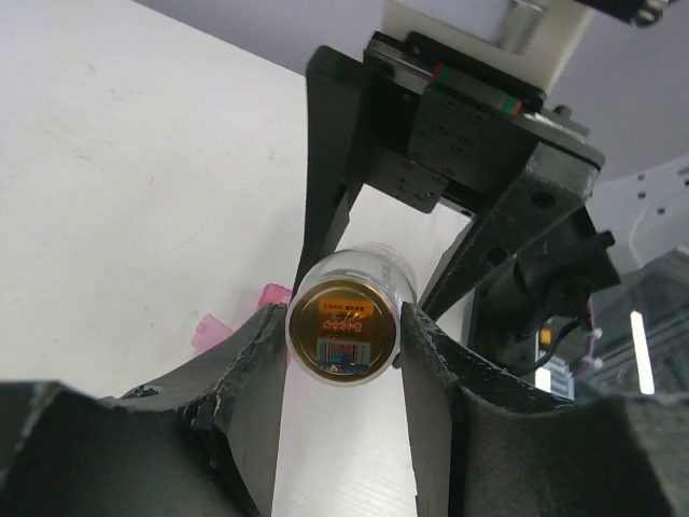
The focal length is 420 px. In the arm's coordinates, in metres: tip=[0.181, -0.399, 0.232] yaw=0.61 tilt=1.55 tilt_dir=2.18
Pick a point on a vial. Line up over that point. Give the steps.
Vial: pixel (346, 307)
Going straight down, the gripper lands at: (345, 313)
Error right in the picture ~ -0.001 m
Error up in the picture ~ -0.002 m
Picture right, in the arm's axes = (cos(yaw), sin(yaw)) = (cos(0.61), sin(0.61)) = (0.820, 0.573)
Picture up, in the arm's axes = (-sin(yaw), cos(yaw)) = (-0.573, 0.820)
Move = error right * picture right + error up * picture up = -0.001 * (0.820, 0.573) + (-0.002) * (-0.573, 0.820) = (0.000, -0.002) m
Goal = tip + move = (0.181, -0.399) + (0.000, -0.002) = (0.181, -0.401) m
Length of the move = sqrt(0.000**2 + (-0.002)**2) = 0.002 m
Lined up before the move (within 0.02 m)? 0.002 < 0.02, so yes
